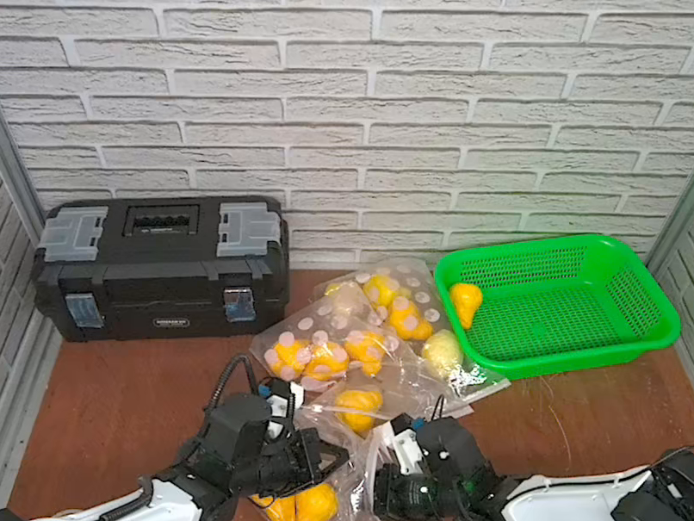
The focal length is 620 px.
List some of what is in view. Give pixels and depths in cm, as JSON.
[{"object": "black plastic toolbox", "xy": [164, 267], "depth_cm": 98.4}]
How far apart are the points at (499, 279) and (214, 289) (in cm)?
53.3
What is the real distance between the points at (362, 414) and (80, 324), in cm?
49.5
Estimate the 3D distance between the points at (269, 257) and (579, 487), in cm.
59.5
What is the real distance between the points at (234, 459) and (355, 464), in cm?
22.7
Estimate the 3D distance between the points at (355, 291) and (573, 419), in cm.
41.9
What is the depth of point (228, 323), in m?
1.06
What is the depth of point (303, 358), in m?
1.00
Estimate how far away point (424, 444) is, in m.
0.74
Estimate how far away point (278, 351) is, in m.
1.02
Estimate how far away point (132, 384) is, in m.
1.06
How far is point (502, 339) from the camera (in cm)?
111.7
